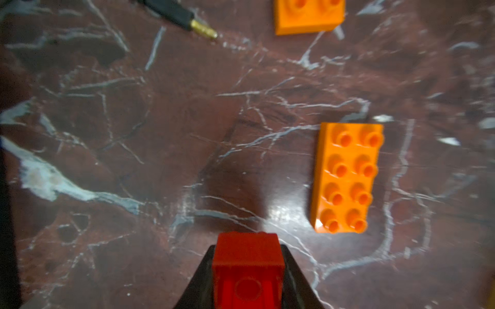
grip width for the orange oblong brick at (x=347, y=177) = 3.5 centimeters
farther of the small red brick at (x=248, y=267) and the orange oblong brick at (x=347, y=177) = the orange oblong brick
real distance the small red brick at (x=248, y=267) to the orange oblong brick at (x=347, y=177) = 7.2 centimeters
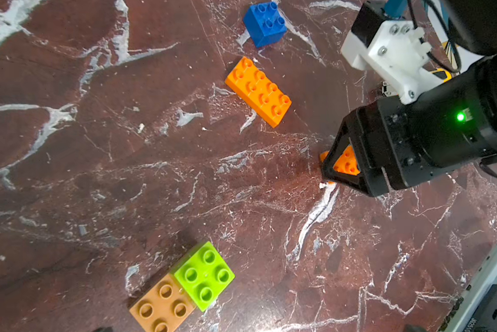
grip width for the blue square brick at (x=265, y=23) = 3.7 centimeters
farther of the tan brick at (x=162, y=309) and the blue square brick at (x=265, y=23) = the blue square brick
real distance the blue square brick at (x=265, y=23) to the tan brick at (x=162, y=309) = 25.2 centimeters
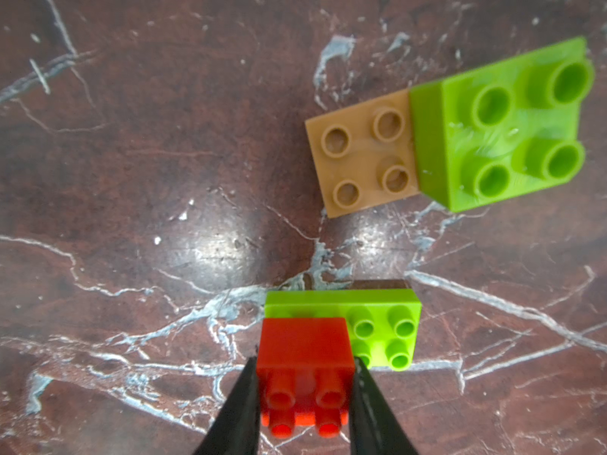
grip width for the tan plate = 3.1 centimeters
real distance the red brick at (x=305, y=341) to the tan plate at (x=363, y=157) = 6.1 centimeters
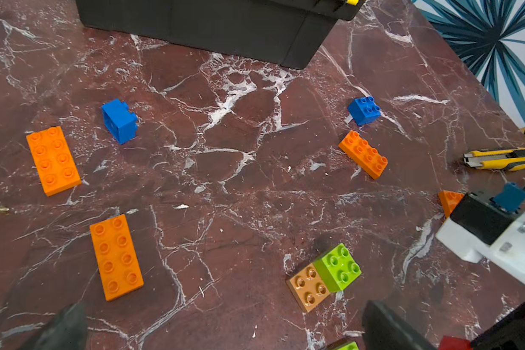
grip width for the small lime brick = 3.7 centimeters
